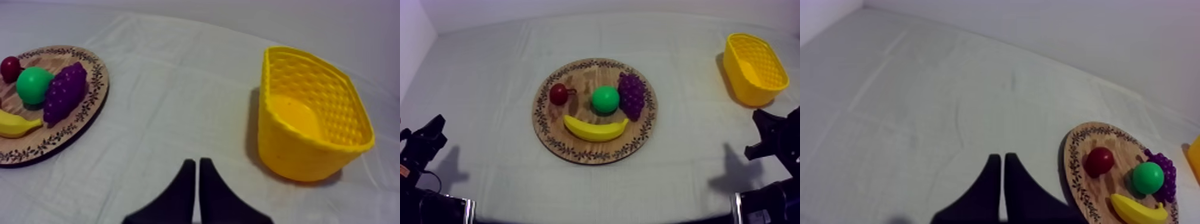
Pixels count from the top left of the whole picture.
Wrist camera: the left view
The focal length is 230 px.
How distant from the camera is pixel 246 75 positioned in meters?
0.481

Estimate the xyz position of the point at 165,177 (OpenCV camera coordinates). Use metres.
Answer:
(-0.053, 0.082, 0.285)

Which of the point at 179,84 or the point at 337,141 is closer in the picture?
the point at 337,141

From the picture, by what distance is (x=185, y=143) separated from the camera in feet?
1.081

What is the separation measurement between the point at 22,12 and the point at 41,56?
0.378 meters

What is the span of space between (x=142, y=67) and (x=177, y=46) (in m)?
0.112

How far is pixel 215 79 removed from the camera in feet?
1.464

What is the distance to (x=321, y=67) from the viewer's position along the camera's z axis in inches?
15.40

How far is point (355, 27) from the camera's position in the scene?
52.4cm

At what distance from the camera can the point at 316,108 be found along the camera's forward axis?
43.0cm

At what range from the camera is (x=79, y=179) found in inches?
9.97

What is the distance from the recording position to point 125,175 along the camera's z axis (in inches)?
10.82

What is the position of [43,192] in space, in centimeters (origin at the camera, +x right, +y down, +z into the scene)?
(-20.5, 10.0, 22.6)

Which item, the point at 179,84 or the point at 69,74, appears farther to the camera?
the point at 179,84

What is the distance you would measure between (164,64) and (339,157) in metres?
0.356

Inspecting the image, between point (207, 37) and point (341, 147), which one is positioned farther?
point (207, 37)

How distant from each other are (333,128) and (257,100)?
153 mm
